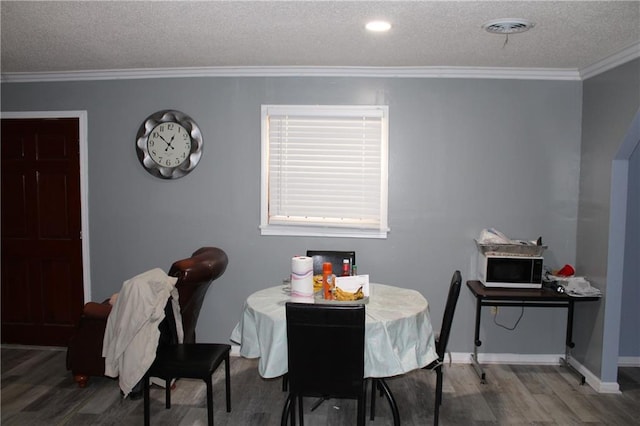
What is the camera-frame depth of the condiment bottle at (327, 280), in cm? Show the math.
Opposite edges: (327, 262), (327, 300)
Real span across the view ≈ 24.7 cm
Apparent span = 300 - 262 = 38 px
Focal length ≈ 510 px
Distance from the camera = focal length · real span / apparent span = 510 · 24.7 / 38 = 331.5 cm
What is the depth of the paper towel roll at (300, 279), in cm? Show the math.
Opposite edges: (301, 255), (301, 297)
Real span across the view ≈ 25.9 cm
Apparent span = 297 - 255 = 42 px
Distance from the camera = focal length · real span / apparent span = 510 · 25.9 / 42 = 314.5 cm
